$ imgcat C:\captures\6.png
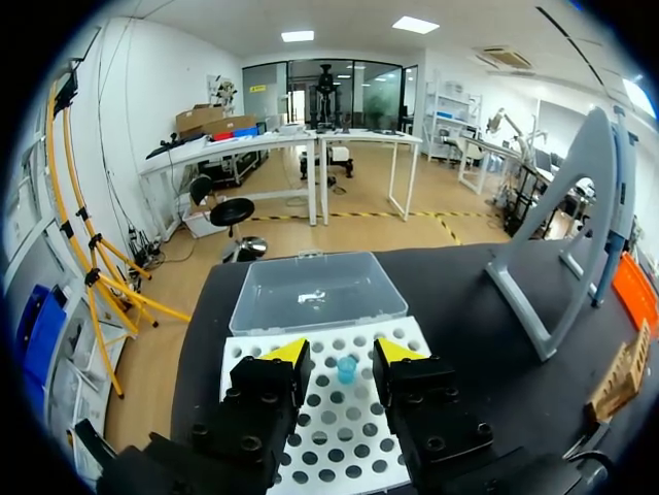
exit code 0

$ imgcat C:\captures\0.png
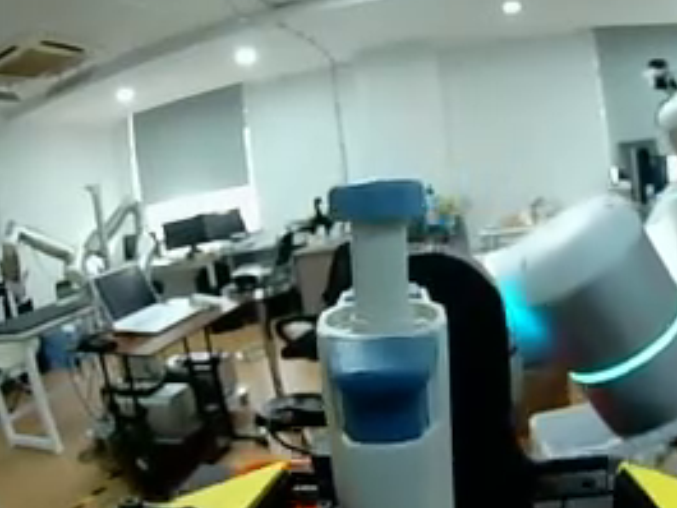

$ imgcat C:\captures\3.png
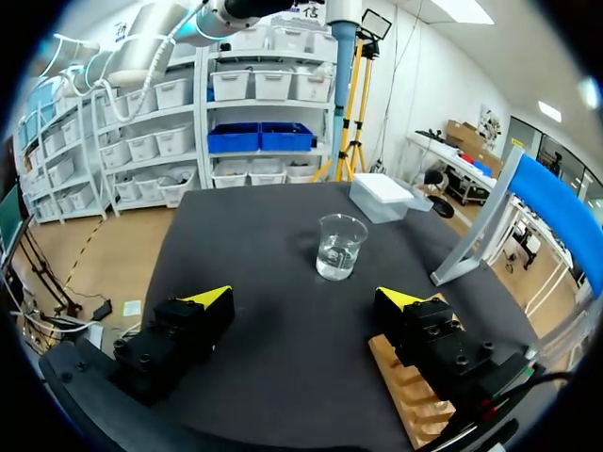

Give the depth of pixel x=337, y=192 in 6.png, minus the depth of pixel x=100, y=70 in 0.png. -1.88 meters
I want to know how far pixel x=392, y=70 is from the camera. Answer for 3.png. 1.74 meters
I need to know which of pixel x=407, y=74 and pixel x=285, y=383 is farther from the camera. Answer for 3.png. pixel x=407, y=74
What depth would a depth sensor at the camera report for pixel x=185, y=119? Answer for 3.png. 1.56 meters
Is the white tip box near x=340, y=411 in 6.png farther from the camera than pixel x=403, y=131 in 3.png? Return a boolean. false
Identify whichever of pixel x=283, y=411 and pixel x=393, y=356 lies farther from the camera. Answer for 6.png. pixel x=393, y=356
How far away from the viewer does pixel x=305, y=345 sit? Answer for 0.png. 2.48 meters
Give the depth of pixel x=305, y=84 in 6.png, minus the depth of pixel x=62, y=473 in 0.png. 1.50 meters
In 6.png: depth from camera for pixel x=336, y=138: 1.31 meters
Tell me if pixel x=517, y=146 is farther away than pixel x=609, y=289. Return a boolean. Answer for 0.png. true
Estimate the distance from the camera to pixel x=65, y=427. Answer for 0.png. 3.14 meters
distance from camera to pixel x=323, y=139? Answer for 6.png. 1.32 meters
